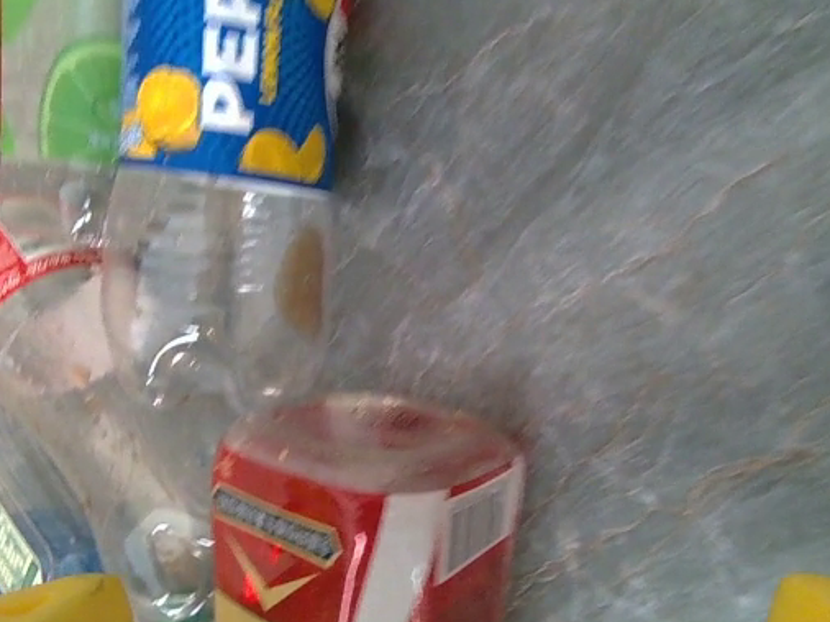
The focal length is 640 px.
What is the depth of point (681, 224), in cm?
14.9
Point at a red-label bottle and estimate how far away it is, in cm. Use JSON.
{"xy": [356, 608], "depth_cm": 12.9}
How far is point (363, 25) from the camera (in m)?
0.19
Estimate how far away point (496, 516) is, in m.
0.15
